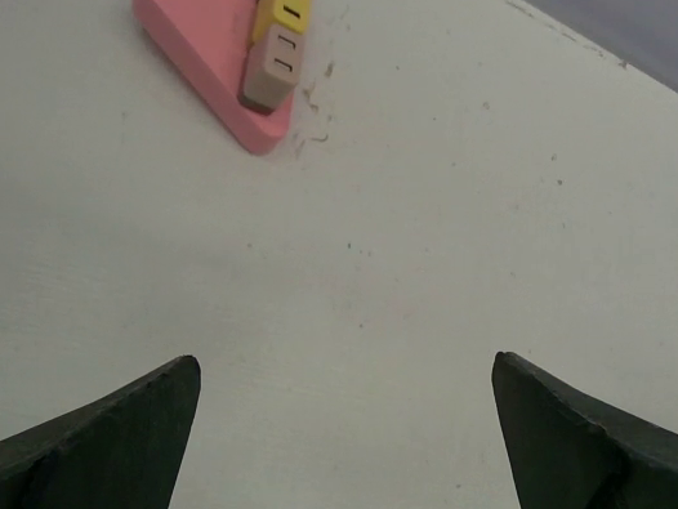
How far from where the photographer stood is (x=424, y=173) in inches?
17.32

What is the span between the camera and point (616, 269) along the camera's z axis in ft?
1.625

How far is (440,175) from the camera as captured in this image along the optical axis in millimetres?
446

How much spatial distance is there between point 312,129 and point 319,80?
47 mm

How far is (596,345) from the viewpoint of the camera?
0.458 metres

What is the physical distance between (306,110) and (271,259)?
0.428ft

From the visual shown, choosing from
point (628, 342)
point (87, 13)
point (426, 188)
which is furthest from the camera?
point (628, 342)

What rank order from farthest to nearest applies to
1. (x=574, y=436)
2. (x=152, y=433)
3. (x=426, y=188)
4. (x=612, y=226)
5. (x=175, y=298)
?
(x=612, y=226), (x=426, y=188), (x=175, y=298), (x=152, y=433), (x=574, y=436)

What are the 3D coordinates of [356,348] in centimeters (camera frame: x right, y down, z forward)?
(1.3, 7.1, 37.4)

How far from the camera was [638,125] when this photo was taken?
57.2 cm

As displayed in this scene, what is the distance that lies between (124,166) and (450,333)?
272 mm

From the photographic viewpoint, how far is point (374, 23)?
0.466 metres

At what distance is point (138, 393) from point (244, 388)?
0.235m

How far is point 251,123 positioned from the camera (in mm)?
360

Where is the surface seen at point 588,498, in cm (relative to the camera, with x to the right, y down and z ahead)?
(4.3, 4.2, 8.1)

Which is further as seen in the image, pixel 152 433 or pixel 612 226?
pixel 612 226

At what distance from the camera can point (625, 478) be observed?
0.069 m

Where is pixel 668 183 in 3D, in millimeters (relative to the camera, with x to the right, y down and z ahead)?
(387, -84, 565)

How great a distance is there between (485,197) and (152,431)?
39.6cm

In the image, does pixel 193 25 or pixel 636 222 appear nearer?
pixel 193 25

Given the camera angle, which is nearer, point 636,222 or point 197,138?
point 197,138

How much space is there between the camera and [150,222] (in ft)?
1.140

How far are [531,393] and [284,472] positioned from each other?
0.860ft
